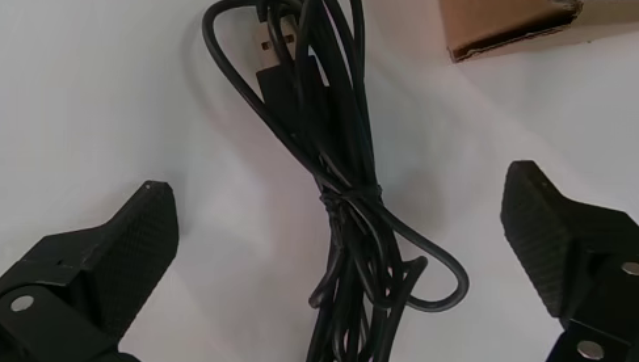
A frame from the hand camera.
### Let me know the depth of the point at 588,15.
approximately 141 mm

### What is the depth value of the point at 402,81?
approximately 180 mm

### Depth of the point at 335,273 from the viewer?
approximately 157 mm

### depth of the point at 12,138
approximately 141 mm

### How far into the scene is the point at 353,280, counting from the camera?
approximately 156 mm

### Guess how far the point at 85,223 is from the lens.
approximately 148 mm

